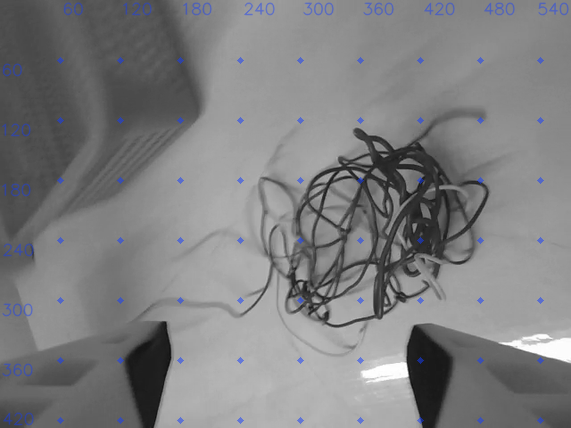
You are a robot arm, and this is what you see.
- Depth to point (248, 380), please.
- 31.3 centimeters
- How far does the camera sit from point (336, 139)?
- 22.2 centimeters
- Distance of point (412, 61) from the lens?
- 18.8 centimeters
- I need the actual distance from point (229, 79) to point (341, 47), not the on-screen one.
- 9.6 centimeters
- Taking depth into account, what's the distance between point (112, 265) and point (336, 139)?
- 34.8 centimeters
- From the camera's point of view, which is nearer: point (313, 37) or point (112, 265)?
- point (313, 37)
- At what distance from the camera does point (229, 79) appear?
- 27.0 centimeters
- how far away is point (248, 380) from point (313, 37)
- 28.2 centimeters
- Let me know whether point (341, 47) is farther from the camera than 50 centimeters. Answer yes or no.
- no
